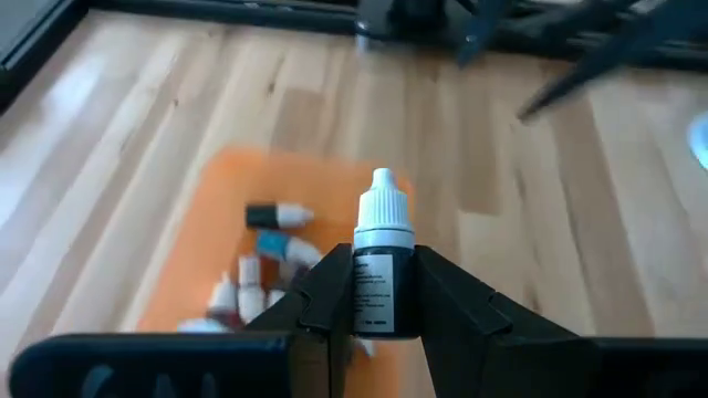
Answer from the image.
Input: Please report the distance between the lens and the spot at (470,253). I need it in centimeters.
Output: 26.7 cm
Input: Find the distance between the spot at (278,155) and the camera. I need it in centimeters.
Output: 30.6 cm
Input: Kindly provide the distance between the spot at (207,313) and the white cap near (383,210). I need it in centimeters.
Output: 19.0 cm
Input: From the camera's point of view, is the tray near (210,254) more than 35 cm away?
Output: No
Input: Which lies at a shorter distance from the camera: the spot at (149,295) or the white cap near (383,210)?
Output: The white cap near (383,210)
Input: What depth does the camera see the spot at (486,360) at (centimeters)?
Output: 6.2 cm
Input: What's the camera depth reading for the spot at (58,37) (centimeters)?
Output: 36.4 cm
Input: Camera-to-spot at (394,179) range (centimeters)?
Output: 10.8 cm
